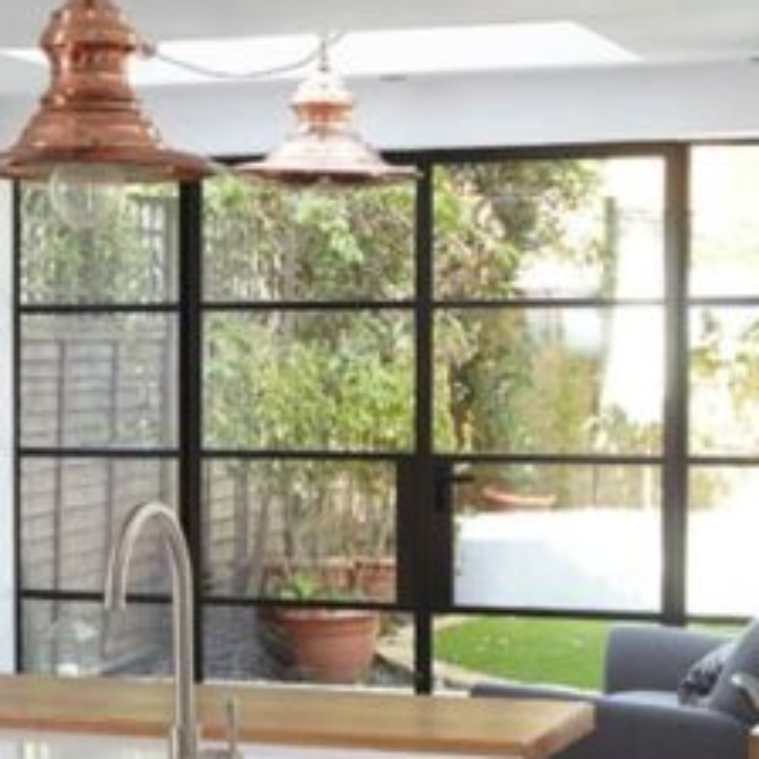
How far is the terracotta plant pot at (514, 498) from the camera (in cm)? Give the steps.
Edge pixels: (480, 496), (556, 504)
Physical size ≈ 28.8 cm
Size in pixels = √((556 - 480)² + (504 - 496)²) = 76 px
Focal length ≈ 2360 px
Distance from the camera = focal length × physical size / size in pixels = 2360 × 28.8 / 76 = 894.3 cm
